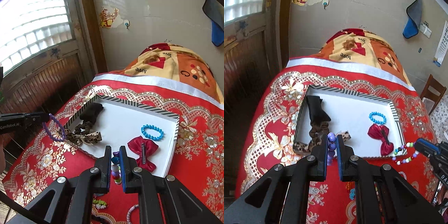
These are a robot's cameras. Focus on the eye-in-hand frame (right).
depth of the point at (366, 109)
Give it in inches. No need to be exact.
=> 15in.
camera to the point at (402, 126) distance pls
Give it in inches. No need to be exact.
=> 15in.
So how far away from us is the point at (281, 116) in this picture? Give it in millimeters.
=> 295mm.
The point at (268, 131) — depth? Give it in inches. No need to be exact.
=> 10in.
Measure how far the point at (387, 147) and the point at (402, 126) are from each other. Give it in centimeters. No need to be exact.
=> 16cm.
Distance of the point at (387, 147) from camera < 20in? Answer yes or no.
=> Yes.
